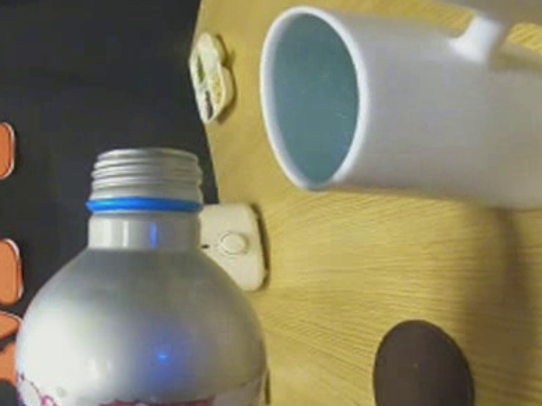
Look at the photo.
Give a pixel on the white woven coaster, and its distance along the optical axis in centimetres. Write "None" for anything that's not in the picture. None
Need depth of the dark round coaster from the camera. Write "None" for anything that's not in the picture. ~20.9 cm.
